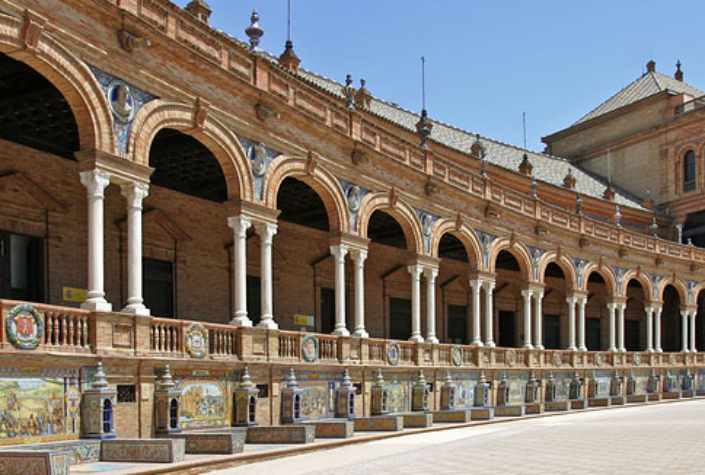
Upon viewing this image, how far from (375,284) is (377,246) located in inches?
61.1

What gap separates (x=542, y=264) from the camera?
36.0 meters

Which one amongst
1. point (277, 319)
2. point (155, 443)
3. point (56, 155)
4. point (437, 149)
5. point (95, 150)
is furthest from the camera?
point (437, 149)

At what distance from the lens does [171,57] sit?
18.2m

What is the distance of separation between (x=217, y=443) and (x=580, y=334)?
1088 inches

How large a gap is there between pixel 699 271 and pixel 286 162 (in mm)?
34980

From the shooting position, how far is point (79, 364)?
14.9m

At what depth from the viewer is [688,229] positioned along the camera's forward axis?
2225 inches

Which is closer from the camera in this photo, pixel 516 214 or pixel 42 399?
pixel 42 399

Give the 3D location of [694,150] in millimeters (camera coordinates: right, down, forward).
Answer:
(21081, -5354, 56116)

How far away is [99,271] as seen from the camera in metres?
16.2

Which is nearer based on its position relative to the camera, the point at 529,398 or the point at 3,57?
the point at 3,57

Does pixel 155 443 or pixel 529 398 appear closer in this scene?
pixel 155 443

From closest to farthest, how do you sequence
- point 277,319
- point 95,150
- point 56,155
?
point 95,150
point 56,155
point 277,319

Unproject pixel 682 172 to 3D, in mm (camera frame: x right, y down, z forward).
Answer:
(20601, -4052, 56761)

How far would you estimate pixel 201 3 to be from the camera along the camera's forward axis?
2518cm

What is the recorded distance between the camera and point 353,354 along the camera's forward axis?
24.1 metres

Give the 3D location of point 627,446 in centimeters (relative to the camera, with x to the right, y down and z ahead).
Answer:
(490, 373, 1620)

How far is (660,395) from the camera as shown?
43.8 meters

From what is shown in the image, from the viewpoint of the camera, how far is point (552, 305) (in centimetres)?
4696

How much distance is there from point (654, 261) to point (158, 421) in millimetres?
34404

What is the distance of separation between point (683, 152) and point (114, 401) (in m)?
49.0

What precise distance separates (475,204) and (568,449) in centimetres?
1645
